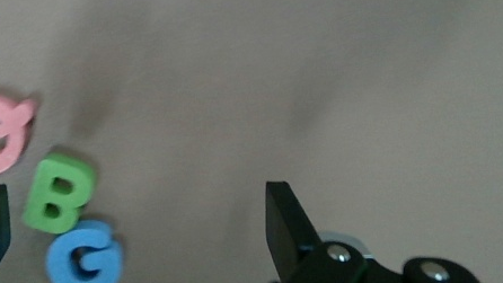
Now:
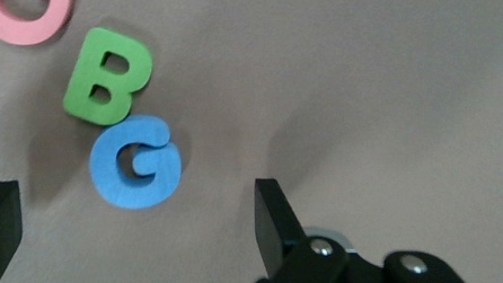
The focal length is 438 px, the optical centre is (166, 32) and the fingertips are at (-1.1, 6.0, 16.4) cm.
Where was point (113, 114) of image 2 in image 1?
[63, 225]
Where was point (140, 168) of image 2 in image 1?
[87, 266]
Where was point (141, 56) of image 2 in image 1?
[82, 179]
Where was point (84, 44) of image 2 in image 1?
[36, 173]
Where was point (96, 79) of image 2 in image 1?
[48, 199]
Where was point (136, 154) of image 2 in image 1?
[83, 255]
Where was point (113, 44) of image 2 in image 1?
[59, 171]
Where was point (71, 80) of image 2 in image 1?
[28, 201]
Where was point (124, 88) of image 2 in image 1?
[70, 205]
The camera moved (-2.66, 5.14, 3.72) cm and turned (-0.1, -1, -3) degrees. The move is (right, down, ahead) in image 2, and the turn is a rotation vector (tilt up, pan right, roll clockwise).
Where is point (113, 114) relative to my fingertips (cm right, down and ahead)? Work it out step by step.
Same point in image 1: (63, 225)
Lens distortion: small
Without the rotation = (63, 225) rotated by (0.1, 1, 3) degrees = (61, 218)
Parallax in y = 218 - 114 = 104 px
Pixels from centre = 218 - 32 = 186 px
Depth = (focal length * move down - pixels from centre * move ahead) / parallax = (438 * 5.14 - 186 * 3.72) / 104 = (2251.32 - 691.92) / 104 = 1559.4 / 104 = 15.0 cm
Right of the camera = (x - centre x) * depth / focal length = (113 - 166) * 15.0 / 438 = -1.8 cm
Down from the camera = (y - centre y) * depth / focal length = (114 - 32) * 15.0 / 438 = 2.8 cm
From the fingertips = (right, down, depth) - fingertips = (-1.8, 2.8, 15.0) - (-1.1, 6.0, 16.4) = (-0.7, -3.2, -1.4) cm
If I closed now, would that point be between the fingertips? no
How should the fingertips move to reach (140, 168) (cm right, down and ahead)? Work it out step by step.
Same point in image 1: (87, 266)
Lens distortion: small
Without the rotation = (87, 266) rotated by (0.1, 1, 3) degrees = (83, 260)
Parallax in y = 260 - 168 = 92 px
Pixels from centre = 260 - 32 = 228 px
Depth = (focal length * move down - pixels from centre * move ahead) / parallax = (438 * 5.14 - 228 * 3.72) / 92 = (2251.32 - 848.16) / 92 = 1403.16 / 92 = 15.3 cm
Right of the camera = (x - centre x) * depth / focal length = (140 - 166) * 15.3 / 438 = -0.9 cm
Down from the camera = (y - centre y) * depth / focal length = (168 - 32) * 15.3 / 438 = 4.8 cm
From the fingertips = (right, down, depth) - fingertips = (-0.9, 4.8, 15.3) - (-1.1, 6.0, 16.4) = (0.2, -1.2, -1.1) cm
If I closed now, would that point be between the fingertips? maybe
